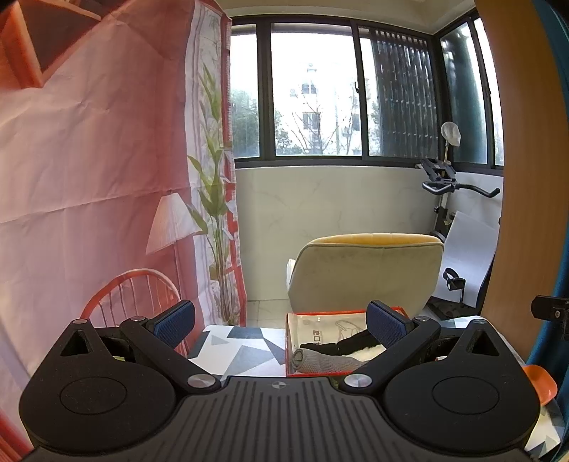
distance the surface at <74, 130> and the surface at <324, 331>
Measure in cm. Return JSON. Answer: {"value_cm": 66.8}
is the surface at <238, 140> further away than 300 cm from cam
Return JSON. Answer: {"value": false}
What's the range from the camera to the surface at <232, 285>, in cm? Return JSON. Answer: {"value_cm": 103.8}
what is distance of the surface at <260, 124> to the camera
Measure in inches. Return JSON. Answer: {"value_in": 73.5}
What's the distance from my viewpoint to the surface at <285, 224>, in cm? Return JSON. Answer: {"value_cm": 192.2}
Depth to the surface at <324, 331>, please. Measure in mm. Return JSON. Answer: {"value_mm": 618}
